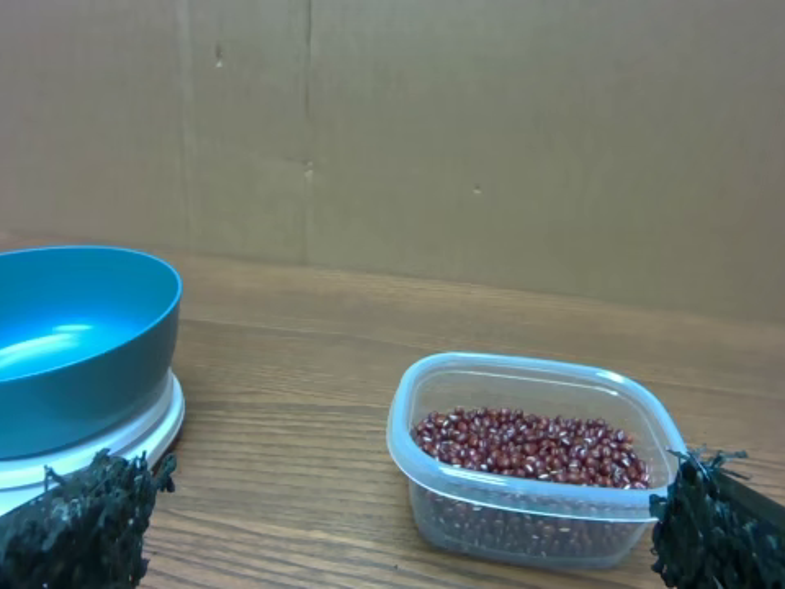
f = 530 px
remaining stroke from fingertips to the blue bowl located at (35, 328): 25.6 cm
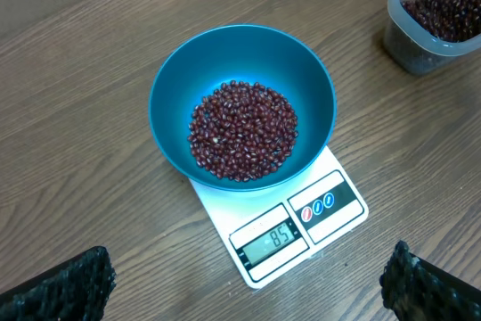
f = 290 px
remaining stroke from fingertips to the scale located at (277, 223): 17.7 cm
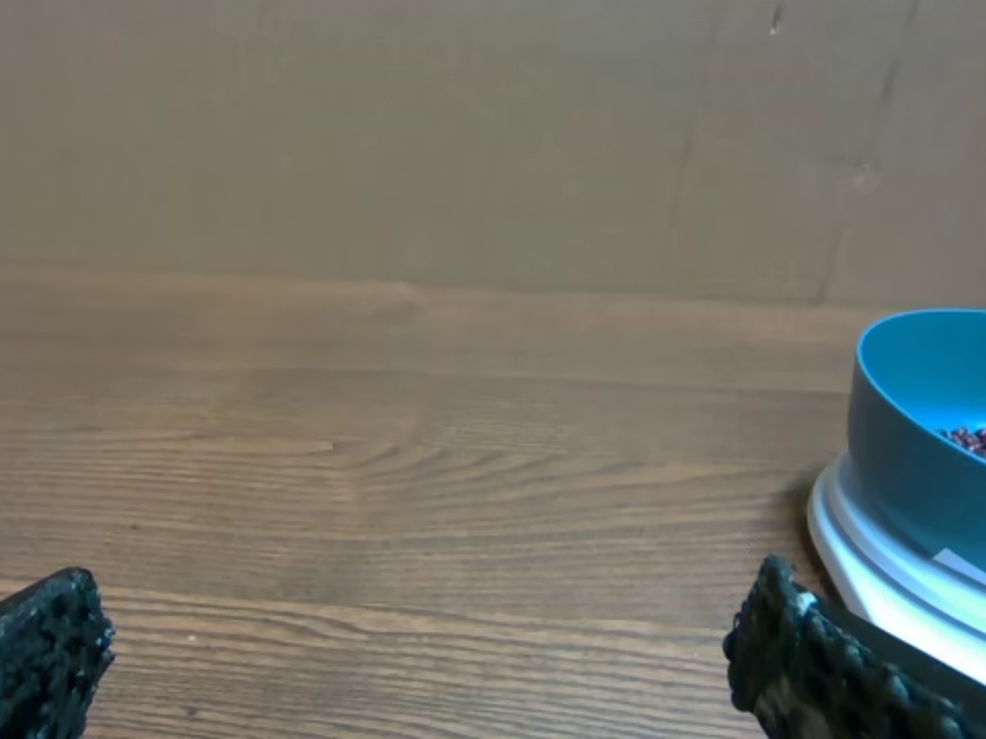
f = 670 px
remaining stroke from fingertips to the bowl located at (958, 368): 24.6 cm
